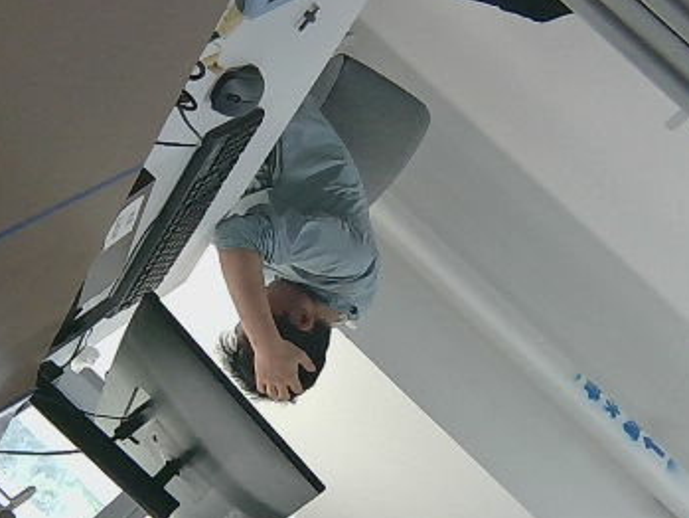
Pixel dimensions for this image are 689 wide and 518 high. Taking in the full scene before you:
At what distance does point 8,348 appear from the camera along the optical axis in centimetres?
93.5

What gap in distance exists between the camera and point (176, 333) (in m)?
1.079

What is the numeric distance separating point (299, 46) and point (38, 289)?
1.993 ft

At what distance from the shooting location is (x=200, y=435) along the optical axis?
1.173m

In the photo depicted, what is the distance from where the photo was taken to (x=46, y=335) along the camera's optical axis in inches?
39.39

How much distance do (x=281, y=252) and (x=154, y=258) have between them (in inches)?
13.95

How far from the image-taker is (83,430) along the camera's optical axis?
1236mm

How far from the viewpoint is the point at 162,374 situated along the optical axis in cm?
115.1

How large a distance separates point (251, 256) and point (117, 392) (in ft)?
1.661

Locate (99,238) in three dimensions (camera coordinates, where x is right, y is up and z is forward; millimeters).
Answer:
(-243, 21, 903)

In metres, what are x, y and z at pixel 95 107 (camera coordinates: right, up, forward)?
(-0.185, 0.112, 0.682)

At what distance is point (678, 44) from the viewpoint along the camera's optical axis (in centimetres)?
56.3

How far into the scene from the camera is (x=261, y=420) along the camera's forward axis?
106.1cm

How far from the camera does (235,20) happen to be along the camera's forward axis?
3.422 ft

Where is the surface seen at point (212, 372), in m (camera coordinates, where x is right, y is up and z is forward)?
(-0.156, -0.134, 1.068)

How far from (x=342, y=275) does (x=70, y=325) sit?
69.6cm
